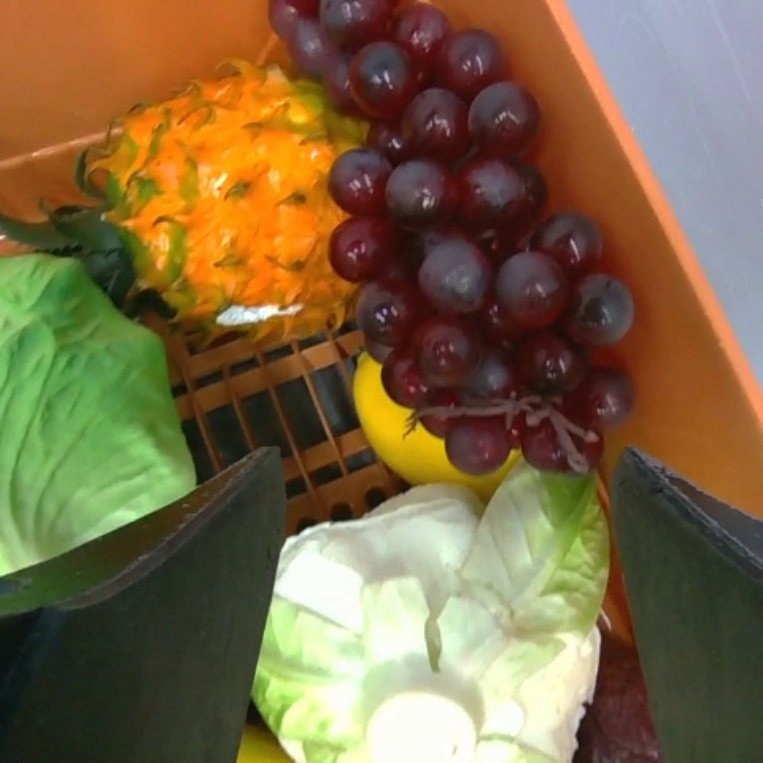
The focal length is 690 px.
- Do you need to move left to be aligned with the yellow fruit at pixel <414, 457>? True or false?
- true
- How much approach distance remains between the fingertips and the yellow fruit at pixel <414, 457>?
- approx. 2.1 inches
